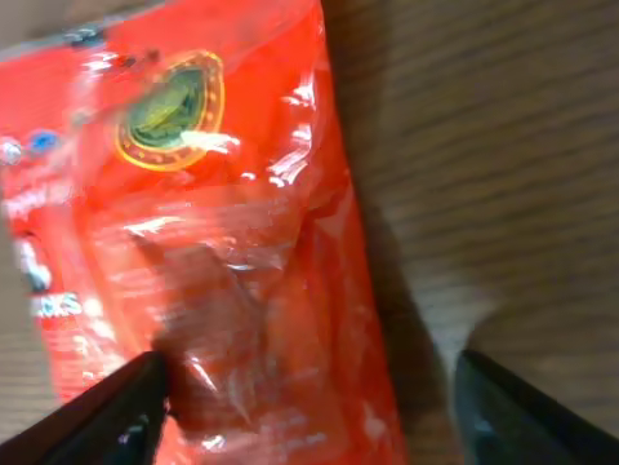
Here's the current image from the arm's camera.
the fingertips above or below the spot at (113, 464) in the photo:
above
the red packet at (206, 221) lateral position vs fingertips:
left 1.9 cm
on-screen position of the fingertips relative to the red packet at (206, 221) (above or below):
below
